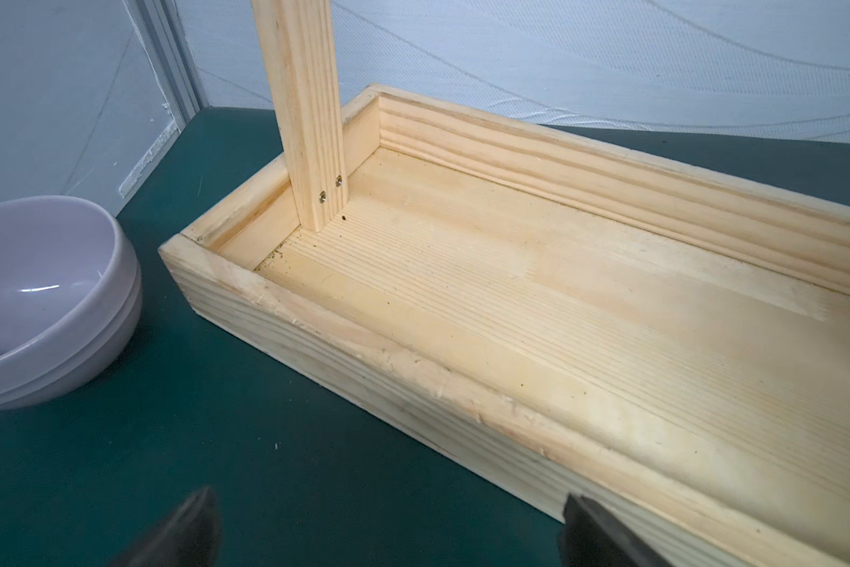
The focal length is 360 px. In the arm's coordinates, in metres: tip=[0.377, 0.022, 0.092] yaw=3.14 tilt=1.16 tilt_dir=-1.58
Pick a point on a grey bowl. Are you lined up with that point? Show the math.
Grey bowl: at (9, 295)
Where the gripper would land if it went straight down: (391, 564)
Error right in the picture ≈ -0.229 m
Error up in the picture ≈ 0.126 m
Picture right, in the arm's axes = (cos(yaw), sin(yaw)) = (cos(3.14), sin(3.14)) = (-1.000, 0.002)
Picture up, in the arm's axes = (-sin(yaw), cos(yaw)) = (-0.002, -1.000)
Move = error right · picture right + error up · picture up = -0.229 · (-1.000, 0.002) + 0.126 · (-0.002, -1.000) = (0.229, -0.126) m
Target = tip + move = (0.377, 0.022) + (0.229, -0.126) = (0.606, -0.104) m
Length of the move = √(0.229² + (-0.126)²) = 0.261 m
Lined up (within 0.02 m)? 0.261 ≥ 0.02, so no
